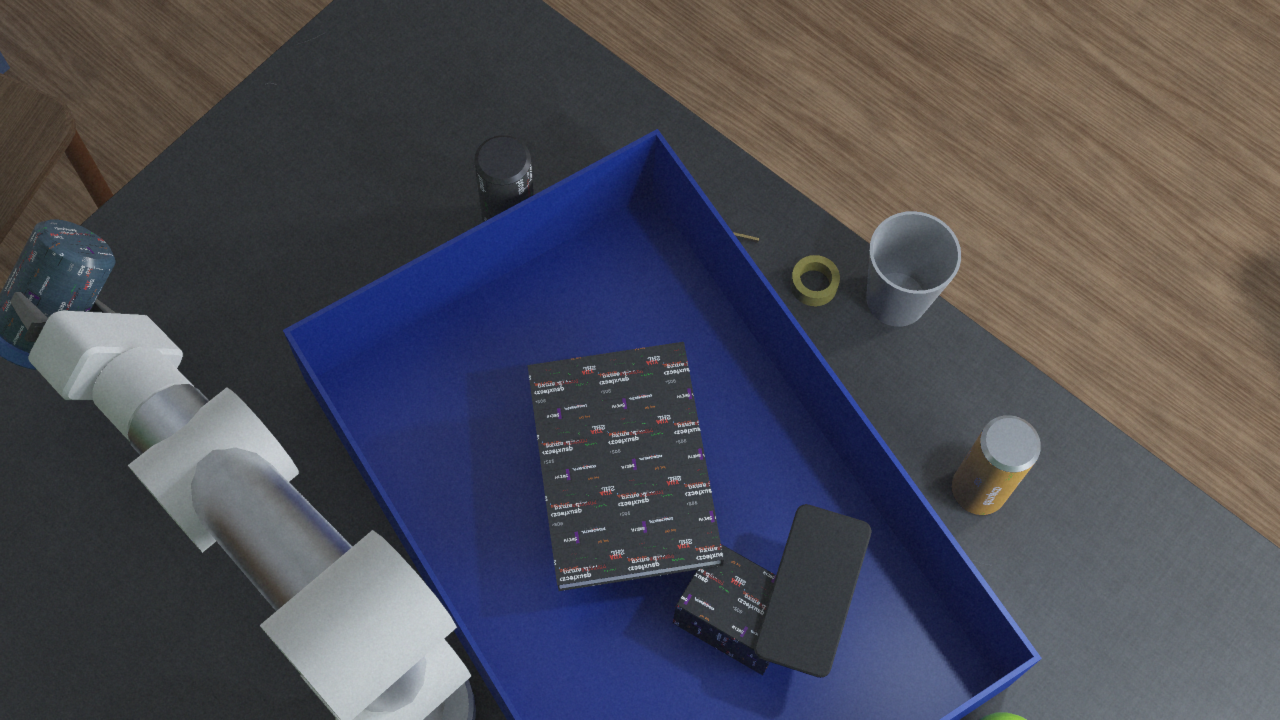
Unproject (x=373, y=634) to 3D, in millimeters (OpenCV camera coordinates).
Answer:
(-179, 184, 1094)

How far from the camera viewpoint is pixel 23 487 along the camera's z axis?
5.006 ft

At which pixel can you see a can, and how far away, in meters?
[996, 464], 1.419 meters

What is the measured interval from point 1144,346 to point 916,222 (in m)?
1.123

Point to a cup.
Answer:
(909, 265)

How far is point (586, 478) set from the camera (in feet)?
4.790

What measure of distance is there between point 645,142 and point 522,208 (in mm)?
136

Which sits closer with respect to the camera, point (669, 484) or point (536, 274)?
point (669, 484)

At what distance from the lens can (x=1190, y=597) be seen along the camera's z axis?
1513mm

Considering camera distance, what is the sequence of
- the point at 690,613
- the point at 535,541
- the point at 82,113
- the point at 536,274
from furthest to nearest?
the point at 82,113
the point at 536,274
the point at 535,541
the point at 690,613

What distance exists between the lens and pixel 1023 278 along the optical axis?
2581 mm

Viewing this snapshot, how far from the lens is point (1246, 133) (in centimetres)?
269.4

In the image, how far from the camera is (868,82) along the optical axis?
8.904ft

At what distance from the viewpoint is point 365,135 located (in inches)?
66.16

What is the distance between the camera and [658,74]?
2.710 m

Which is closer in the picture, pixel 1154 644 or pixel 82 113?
pixel 1154 644

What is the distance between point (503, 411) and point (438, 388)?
67 millimetres

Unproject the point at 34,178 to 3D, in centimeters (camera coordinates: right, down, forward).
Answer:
(-77.8, -23.3, 209.3)

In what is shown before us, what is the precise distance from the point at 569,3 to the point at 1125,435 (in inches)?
58.54
